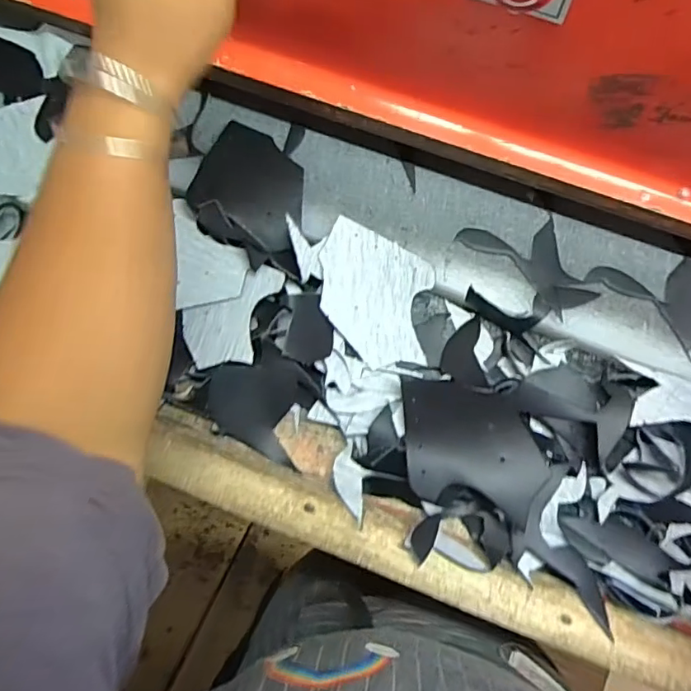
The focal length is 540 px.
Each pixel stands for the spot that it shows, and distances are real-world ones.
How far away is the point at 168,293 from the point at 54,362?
73mm

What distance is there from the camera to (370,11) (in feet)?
1.290

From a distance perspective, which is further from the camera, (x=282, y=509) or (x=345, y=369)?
(x=345, y=369)

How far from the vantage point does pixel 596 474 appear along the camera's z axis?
451 mm

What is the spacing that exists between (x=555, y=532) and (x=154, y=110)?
405mm

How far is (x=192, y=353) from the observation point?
46.7 centimetres

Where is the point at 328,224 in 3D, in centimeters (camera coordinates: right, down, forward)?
(-1.4, -11.0, 48.0)

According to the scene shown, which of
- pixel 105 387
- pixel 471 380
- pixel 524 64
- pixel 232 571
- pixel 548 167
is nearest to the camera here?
pixel 105 387

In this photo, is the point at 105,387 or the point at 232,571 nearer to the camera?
the point at 105,387

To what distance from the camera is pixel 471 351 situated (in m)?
0.475

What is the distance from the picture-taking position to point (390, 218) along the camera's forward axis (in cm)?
47.8

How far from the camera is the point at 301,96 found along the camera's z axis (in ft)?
1.475

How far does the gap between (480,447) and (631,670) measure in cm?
17.9

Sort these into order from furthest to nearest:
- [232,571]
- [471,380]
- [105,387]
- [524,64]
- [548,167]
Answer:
[232,571]
[471,380]
[548,167]
[524,64]
[105,387]

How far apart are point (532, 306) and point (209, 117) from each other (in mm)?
346

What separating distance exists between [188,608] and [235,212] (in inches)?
41.45

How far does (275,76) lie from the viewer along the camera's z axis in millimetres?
446

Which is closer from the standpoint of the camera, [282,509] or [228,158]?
[282,509]

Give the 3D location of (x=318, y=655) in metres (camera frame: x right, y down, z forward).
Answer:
(-0.012, 0.145, 0.270)

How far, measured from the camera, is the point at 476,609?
0.402 m

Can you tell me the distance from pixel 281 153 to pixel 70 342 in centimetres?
29.5

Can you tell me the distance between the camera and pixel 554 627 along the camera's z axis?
0.398 m

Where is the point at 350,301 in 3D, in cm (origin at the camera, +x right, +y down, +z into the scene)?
(0.5, -4.1, 47.9)
